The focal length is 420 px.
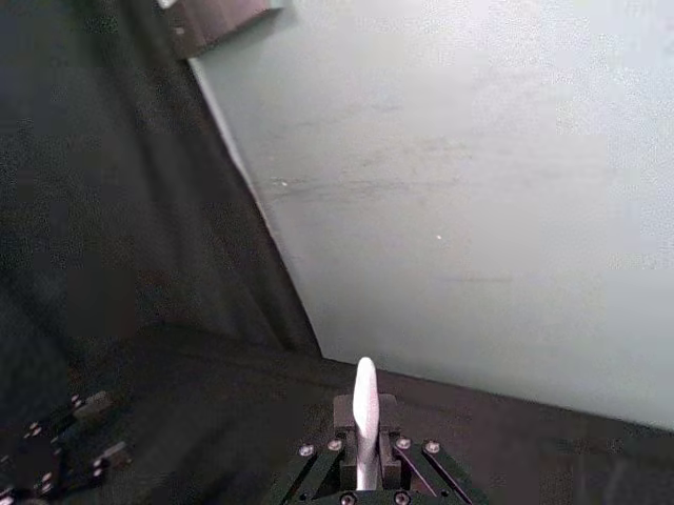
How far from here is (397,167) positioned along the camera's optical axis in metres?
0.72

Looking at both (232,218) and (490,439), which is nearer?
(490,439)

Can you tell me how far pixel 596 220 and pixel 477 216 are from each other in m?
0.17

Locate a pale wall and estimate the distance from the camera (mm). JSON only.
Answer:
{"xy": [474, 189], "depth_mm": 663}

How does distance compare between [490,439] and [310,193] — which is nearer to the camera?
[490,439]

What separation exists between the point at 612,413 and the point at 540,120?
0.55 metres

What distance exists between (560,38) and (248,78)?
53.7 centimetres

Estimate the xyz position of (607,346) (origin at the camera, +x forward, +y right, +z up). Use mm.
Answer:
(677, 446, -154)

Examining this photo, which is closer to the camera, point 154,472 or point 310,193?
point 154,472

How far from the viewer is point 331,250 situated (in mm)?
916

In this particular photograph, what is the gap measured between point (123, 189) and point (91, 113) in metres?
0.15

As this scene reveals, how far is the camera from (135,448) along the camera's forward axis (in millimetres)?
554

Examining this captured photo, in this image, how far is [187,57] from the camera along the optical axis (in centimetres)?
80.8

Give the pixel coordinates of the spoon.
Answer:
[365, 384]

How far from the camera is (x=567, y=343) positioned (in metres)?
0.71

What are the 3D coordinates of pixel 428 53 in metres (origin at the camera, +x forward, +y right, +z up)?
(0.596, 0.132, 0.290)

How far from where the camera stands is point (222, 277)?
0.97 meters

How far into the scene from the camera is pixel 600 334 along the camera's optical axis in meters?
0.67

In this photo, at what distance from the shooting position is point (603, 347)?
0.68 m
